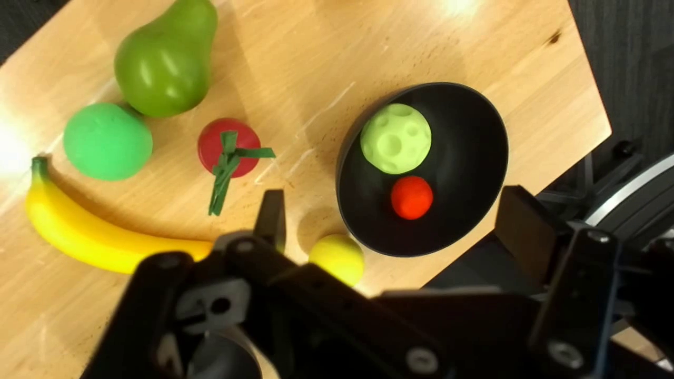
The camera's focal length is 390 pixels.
[INFO] larger camera distance pixel (55, 108) or pixel (444, 185): Pixel (444, 185)
[INFO] depth to pixel (25, 172): 32.4 cm
[INFO] pixel (166, 56) z distance from camera: 26.4 cm
[INFO] farther of pixel (106, 211) and pixel (600, 340): Pixel (106, 211)
[INFO] estimated depth of pixel (360, 198): 40.4 cm
[INFO] pixel (166, 56) to pixel (25, 172) straight line: 17.4 cm
